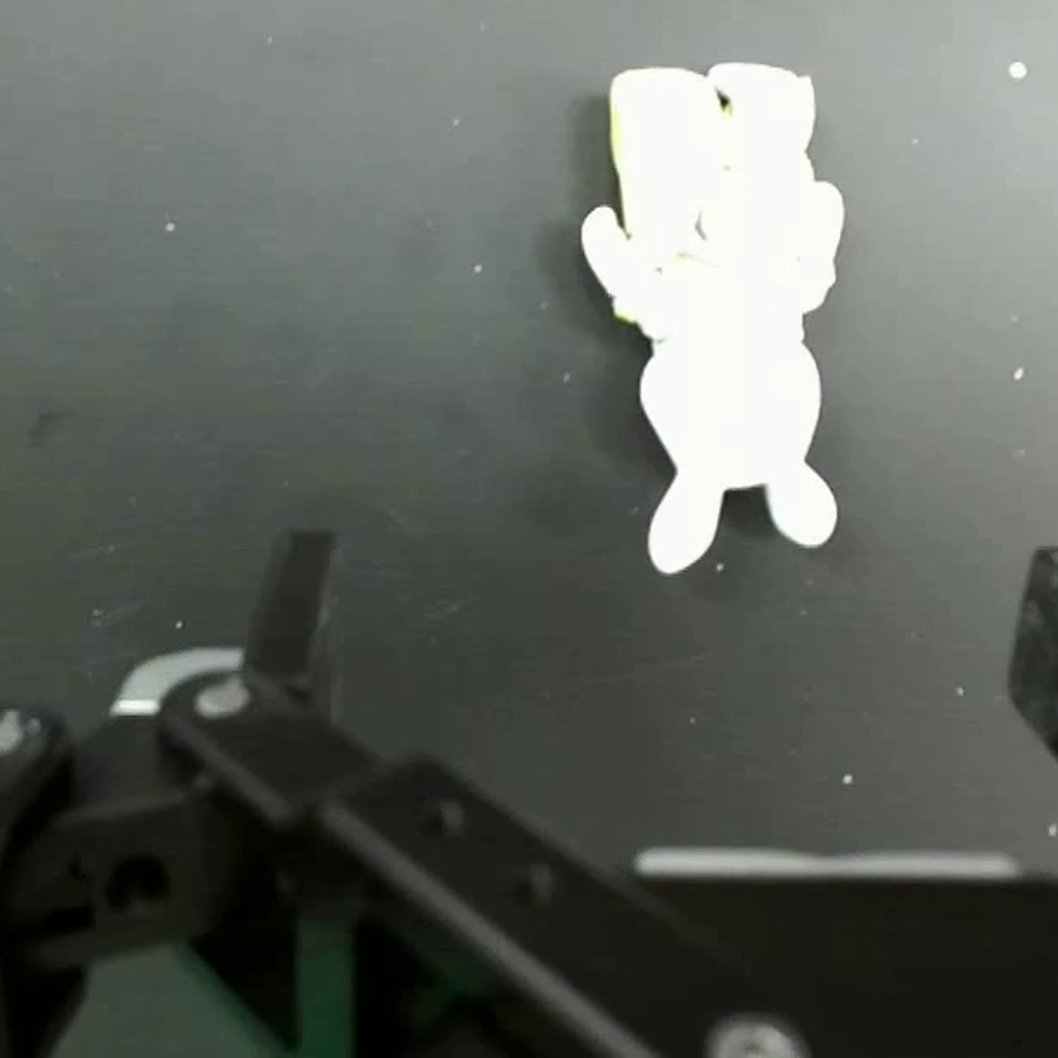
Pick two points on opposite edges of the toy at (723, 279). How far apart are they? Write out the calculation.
True size ≈ 9.6 cm
Endpoints: (683, 70), (771, 521)
Size in pixels = √((771 − 683)² + (521 − 70)²) = 460 px
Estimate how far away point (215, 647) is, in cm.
28.7
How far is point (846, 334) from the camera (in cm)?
26.2
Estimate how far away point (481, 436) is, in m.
0.273
